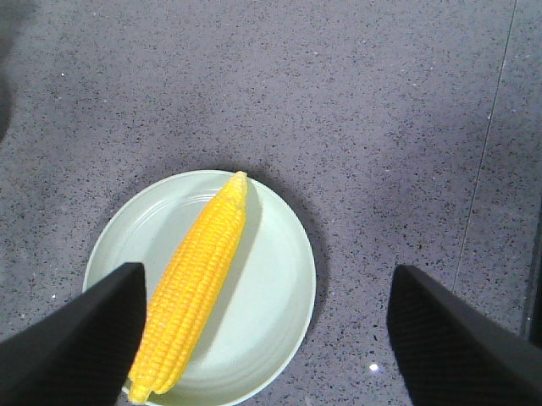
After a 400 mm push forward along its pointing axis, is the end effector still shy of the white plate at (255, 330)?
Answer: No.
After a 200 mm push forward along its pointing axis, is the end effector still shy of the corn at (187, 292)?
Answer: No.
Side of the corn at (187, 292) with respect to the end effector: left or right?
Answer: Left.
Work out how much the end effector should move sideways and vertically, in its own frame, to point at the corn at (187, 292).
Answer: Left: 6.1 cm / down: 11.6 cm.
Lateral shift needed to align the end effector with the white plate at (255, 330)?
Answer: Left: 1.0 cm.
